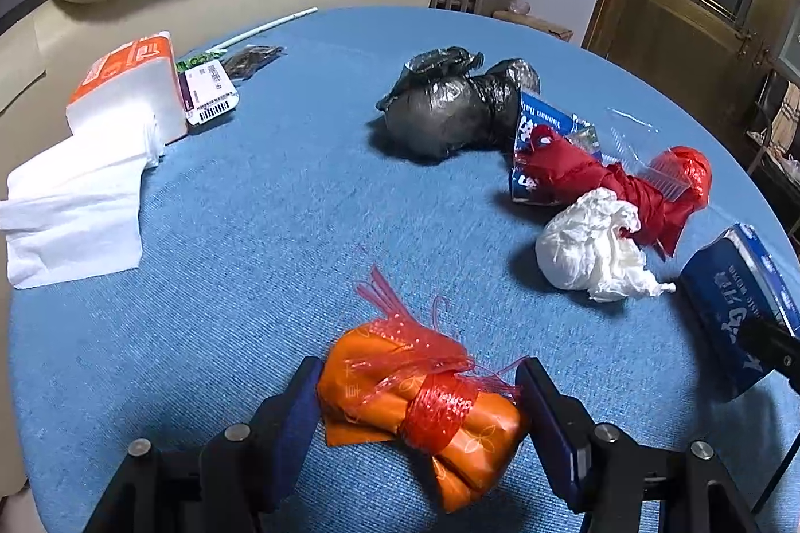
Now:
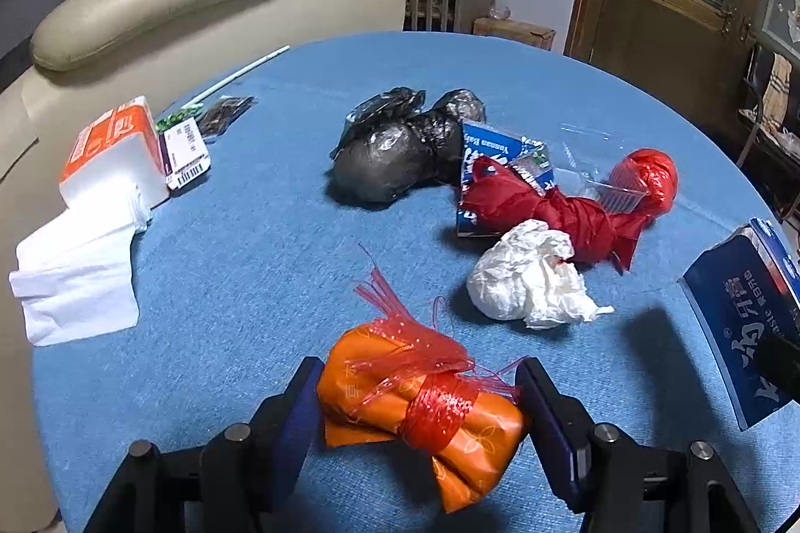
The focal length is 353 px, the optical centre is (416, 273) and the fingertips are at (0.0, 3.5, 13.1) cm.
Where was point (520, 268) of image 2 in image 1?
[595, 233]
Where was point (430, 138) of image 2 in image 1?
[490, 99]
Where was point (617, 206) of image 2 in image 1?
[664, 192]
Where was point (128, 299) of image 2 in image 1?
[133, 236]
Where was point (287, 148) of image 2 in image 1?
[322, 98]
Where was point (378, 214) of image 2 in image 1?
[428, 170]
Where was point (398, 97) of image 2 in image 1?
[456, 55]
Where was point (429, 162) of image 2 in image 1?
[485, 123]
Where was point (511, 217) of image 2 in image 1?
[578, 185]
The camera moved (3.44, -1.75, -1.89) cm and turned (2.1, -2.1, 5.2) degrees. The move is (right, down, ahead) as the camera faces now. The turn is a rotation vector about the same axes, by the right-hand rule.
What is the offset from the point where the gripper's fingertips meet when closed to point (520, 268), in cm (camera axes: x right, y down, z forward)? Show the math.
Same point in image 1: (595, 233)
Lens distortion: too large to triangulate
Depth by eye ~ 15.9 cm
Right of the camera = (x - centre x) * depth / focal length = (520 - 416) * 15.9 / 353 = 4.7 cm
Down from the camera = (y - centre y) * depth / focal length = (268 - 273) * 15.9 / 353 = -0.2 cm
Offset = (right, down, depth) - fingertips = (4.7, -0.2, 15.9) - (0.0, 3.5, 13.1) = (4.7, -3.7, 2.8) cm
Between the fingers? no
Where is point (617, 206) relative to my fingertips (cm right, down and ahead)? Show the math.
Same point in image 1: (664, 192)
Lens distortion: too large to triangulate
Depth by eye ~ 23.6 cm
Right of the camera ~ 15.5 cm
Down from the camera ~ -5.2 cm
Offset = (right, down, depth) - fingertips = (15.5, -5.2, 23.6) - (0.0, 3.5, 13.1) = (15.5, -8.7, 10.5) cm
Between the fingers? no
